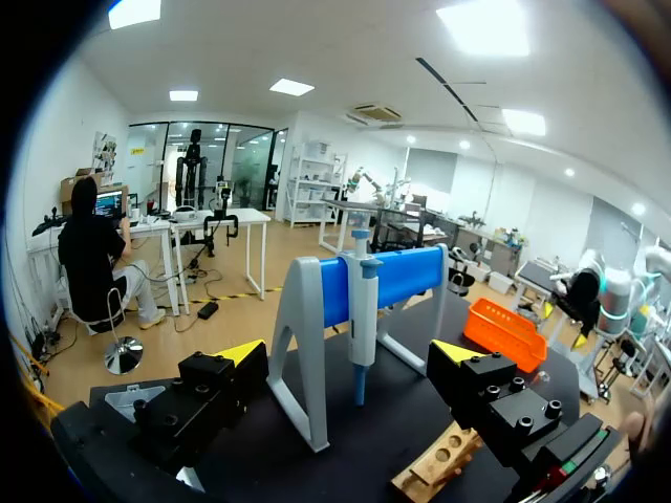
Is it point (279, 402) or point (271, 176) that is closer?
point (279, 402)

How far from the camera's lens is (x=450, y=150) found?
4689mm

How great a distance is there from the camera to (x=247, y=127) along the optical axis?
4.341 meters

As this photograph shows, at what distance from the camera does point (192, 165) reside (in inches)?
80.74

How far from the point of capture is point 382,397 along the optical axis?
14.18 inches

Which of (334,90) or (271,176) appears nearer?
(334,90)

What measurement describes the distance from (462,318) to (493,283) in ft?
10.380

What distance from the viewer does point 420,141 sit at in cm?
475.1

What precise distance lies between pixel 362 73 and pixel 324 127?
233.6cm

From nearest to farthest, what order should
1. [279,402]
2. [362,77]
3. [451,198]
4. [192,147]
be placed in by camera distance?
1. [279,402]
2. [192,147]
3. [362,77]
4. [451,198]

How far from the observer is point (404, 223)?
90.36 inches

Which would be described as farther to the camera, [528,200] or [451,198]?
[451,198]

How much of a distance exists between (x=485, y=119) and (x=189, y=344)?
441.6cm

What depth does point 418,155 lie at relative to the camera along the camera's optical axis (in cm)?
564.0

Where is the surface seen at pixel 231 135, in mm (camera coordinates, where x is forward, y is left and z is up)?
(4161, 2756, 3034)

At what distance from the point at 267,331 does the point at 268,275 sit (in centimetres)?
95.2

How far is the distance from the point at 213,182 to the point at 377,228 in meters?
4.629

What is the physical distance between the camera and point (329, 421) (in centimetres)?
29.6

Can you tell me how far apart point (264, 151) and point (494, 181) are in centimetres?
569.2

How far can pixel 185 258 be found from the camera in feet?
7.490

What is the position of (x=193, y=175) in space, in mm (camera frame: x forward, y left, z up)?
(2117, 1891, 1077)

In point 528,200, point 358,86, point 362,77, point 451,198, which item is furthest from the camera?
point 451,198

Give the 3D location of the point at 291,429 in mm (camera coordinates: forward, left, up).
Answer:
(269, 85, -260)
